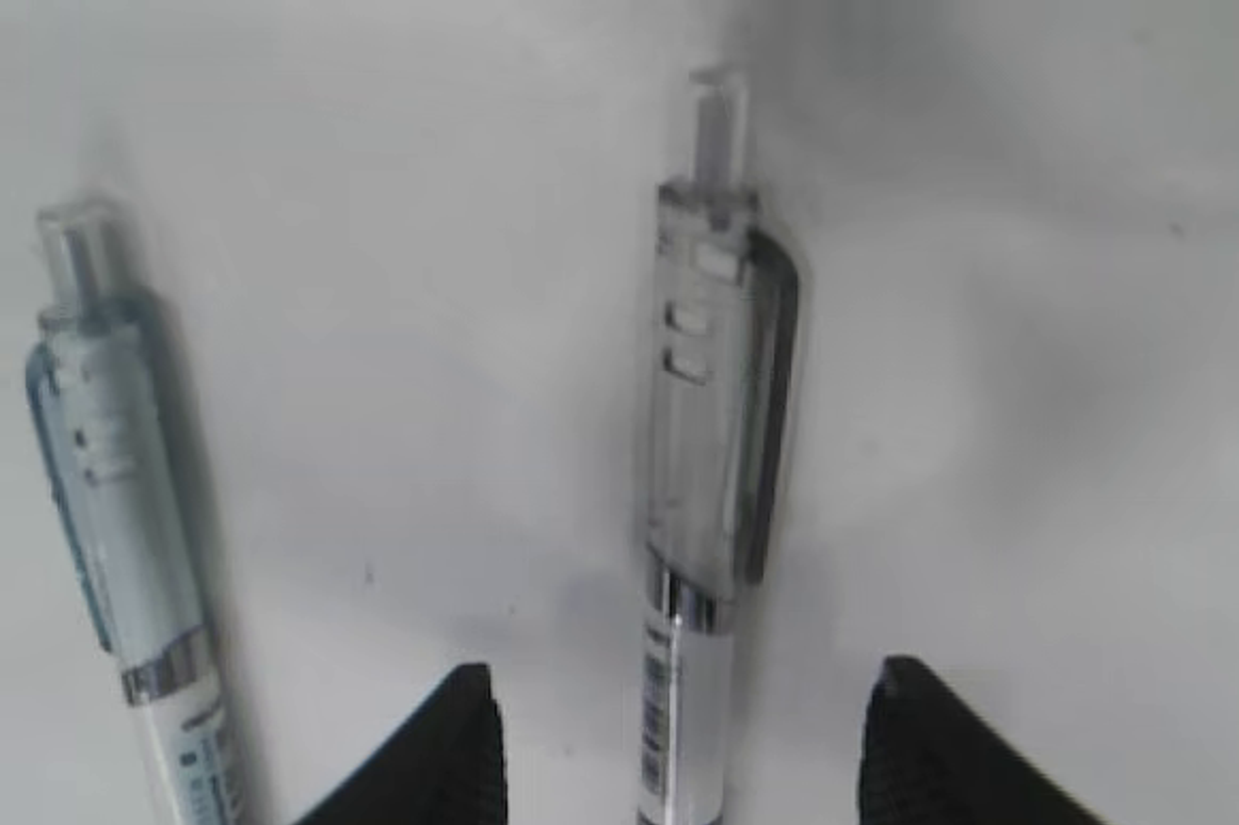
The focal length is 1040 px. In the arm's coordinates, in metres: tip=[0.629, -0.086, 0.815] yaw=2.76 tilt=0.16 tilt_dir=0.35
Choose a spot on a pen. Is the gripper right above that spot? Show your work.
Pen: pixel (702, 642)
Going straight down, the gripper lands at: (685, 633)
Offset right in the image ≈ 0.003 m
Offset up in the image ≈ -0.002 m
Image right, in the arm's axes = (cos(yaw), sin(yaw)) = (cos(2.76), sin(2.76)) = (-0.928, 0.372)
Image up, in the arm's axes = (-sin(yaw), cos(yaw)) = (-0.372, -0.928)
Move = offset right × image right + offset up × image up = 0.003 × (-0.928, 0.372) + (-0.002) × (-0.372, -0.928) = (-0.002, 0.003) m
Goal = tip + move = (0.629, -0.086) + (-0.002, 0.003) = (0.627, -0.083) m
Length of the move = √((-0.002)² + 0.003²) = 0.004 m
Lined up (within 0.02 m)? 0.004 < 0.02, so yes
